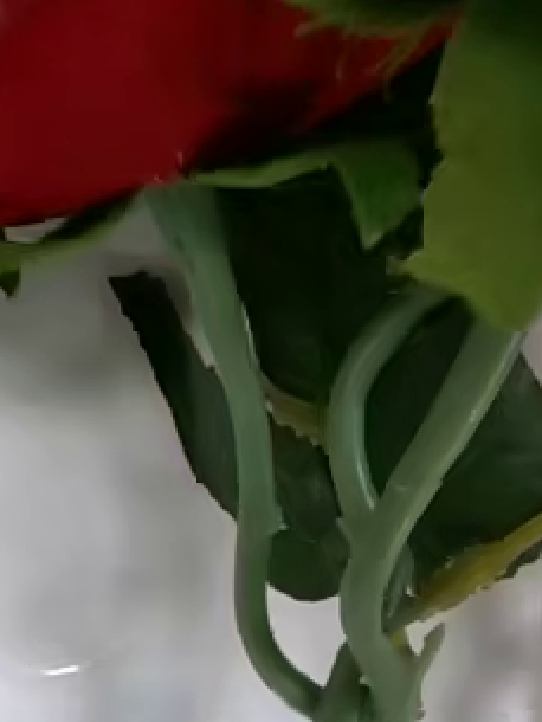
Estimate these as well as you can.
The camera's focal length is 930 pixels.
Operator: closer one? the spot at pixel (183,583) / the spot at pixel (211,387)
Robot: The spot at pixel (211,387)
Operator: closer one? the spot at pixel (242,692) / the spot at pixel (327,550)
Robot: The spot at pixel (327,550)
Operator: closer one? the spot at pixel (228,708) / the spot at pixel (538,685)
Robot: The spot at pixel (228,708)
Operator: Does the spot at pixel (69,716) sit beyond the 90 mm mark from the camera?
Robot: Yes
